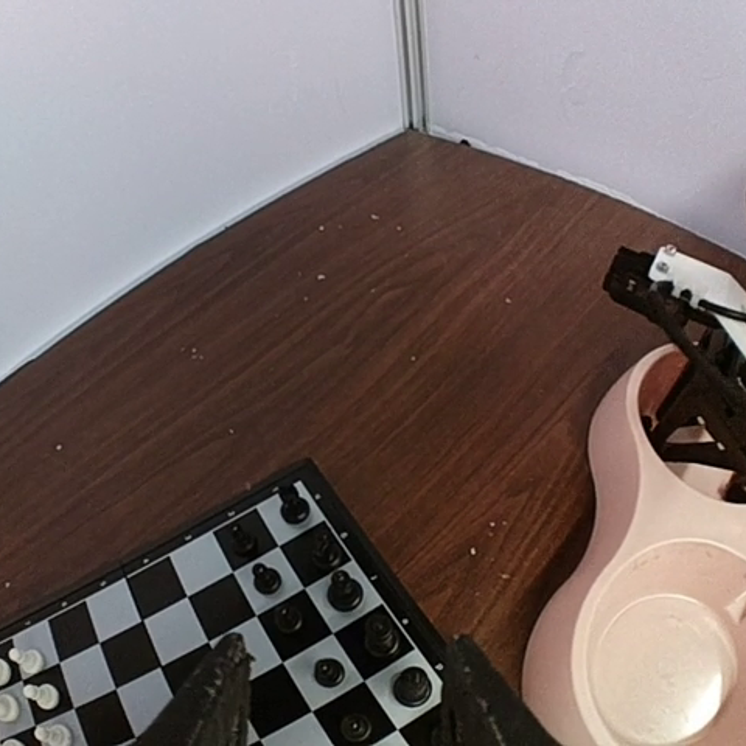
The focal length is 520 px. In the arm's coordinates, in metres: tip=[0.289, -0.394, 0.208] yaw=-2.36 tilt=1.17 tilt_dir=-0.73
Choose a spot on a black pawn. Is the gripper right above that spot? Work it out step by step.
Black pawn: pixel (347, 589)
Going straight down, the gripper lands at: (392, 731)
Gap right in the image ≈ -0.022 m
Gap up in the image ≈ 0.076 m
Image right, in the arm's axes = (cos(yaw), sin(yaw)) = (cos(-2.36), sin(-2.36)) = (-0.710, -0.704)
Image up, in the arm's axes = (-sin(yaw), cos(yaw)) = (0.704, -0.710)
Move = gap right · image right + gap up · image up = -0.022 · (-0.710, -0.704) + 0.076 · (0.704, -0.710) = (0.069, -0.038) m
Goal = tip + move = (0.289, -0.394) + (0.069, -0.038) = (0.358, -0.432) m
Length of the move = √(0.069² + (-0.038)²) = 0.079 m
Lined up (within 0.02 m)? 0.079 ≥ 0.02, so no
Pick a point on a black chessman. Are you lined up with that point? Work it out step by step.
Black chessman: pixel (381, 641)
Going straight down, the gripper lands at: (392, 731)
Gap right in the image ≈ -0.003 m
Gap up in the image ≈ 0.047 m
Image right, in the arm's axes = (cos(yaw), sin(yaw)) = (cos(-2.36), sin(-2.36)) = (-0.710, -0.704)
Image up, in the arm's axes = (-sin(yaw), cos(yaw)) = (0.704, -0.710)
Move = gap right · image right + gap up · image up = -0.003 · (-0.710, -0.704) + 0.047 · (0.704, -0.710) = (0.035, -0.031) m
Goal = tip + move = (0.289, -0.394) + (0.035, -0.031) = (0.324, -0.425) m
Length of the move = √(0.035² + (-0.031)²) = 0.047 m
Lined up (within 0.02 m)? 0.047 ≥ 0.02, so no
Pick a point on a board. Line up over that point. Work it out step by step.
Board: pixel (122, 637)
Going straight down, the gripper lands at: (392, 731)
Gap right in the image ≈ -0.156 m
Gap up in the image ≈ 0.047 m
Image right, in the arm's axes = (cos(yaw), sin(yaw)) = (cos(-2.36), sin(-2.36)) = (-0.710, -0.704)
Image up, in the arm's axes = (-sin(yaw), cos(yaw)) = (0.704, -0.710)
Move = gap right · image right + gap up · image up = -0.156 · (-0.710, -0.704) + 0.047 · (0.704, -0.710) = (0.144, 0.076) m
Goal = tip + move = (0.289, -0.394) + (0.144, 0.076) = (0.433, -0.318) m
Length of the move = √(0.144² + 0.076²) = 0.163 m
Lined up before moving (within 0.02 m)? 0.163 ≥ 0.02, so no
